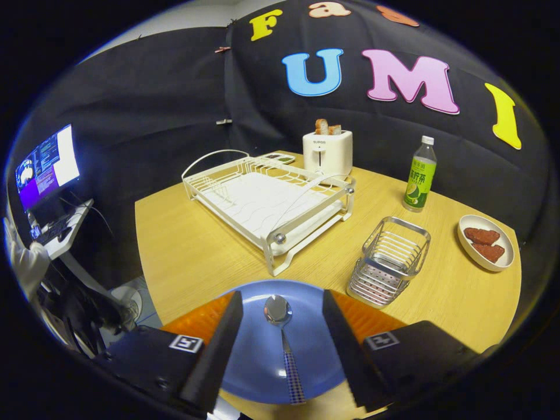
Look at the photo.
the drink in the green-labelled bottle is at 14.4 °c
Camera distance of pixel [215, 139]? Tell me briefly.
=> Around 104.5 centimetres.
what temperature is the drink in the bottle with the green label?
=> 14.4 °c
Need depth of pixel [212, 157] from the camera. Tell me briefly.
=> Close to 108.0 centimetres.
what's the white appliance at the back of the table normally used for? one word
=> toasting
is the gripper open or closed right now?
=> it's open
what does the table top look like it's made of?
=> it looks like light-coloured wood.
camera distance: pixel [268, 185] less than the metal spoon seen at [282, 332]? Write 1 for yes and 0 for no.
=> 0
